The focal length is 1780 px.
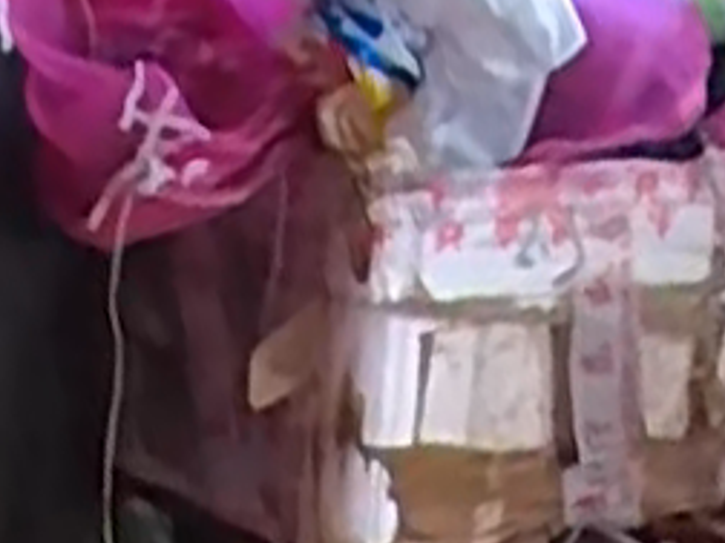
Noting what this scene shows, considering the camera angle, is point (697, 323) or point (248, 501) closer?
point (248, 501)

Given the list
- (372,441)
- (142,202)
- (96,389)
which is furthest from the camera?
(96,389)

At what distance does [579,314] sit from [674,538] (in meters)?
0.755

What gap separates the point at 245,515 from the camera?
112.4cm

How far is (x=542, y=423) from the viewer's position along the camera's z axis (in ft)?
3.919

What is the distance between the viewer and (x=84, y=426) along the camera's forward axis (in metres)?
1.223

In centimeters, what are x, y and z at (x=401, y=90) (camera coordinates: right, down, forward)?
(2.2, -10.6, 105.1)

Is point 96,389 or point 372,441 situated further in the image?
point 96,389

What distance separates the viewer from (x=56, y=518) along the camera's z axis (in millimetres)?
1296

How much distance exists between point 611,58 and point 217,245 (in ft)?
0.927

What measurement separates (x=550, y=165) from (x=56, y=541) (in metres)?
0.478

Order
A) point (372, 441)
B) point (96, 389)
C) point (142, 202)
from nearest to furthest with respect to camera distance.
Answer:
1. point (142, 202)
2. point (372, 441)
3. point (96, 389)

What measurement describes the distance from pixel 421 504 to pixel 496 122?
241 mm

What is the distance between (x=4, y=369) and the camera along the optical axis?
44.63 inches

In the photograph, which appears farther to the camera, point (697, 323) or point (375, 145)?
point (697, 323)

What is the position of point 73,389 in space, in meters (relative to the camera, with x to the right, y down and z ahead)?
(-0.193, 0.079, 1.179)

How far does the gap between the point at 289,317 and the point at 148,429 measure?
207 millimetres

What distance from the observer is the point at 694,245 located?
4.043 ft

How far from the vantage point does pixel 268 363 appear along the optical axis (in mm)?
1068

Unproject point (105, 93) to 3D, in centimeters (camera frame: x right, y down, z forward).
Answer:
(-15.0, -10.4, 102.7)

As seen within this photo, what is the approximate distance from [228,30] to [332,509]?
0.987 ft

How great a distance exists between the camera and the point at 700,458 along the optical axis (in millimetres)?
1314

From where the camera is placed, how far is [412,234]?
1070 millimetres
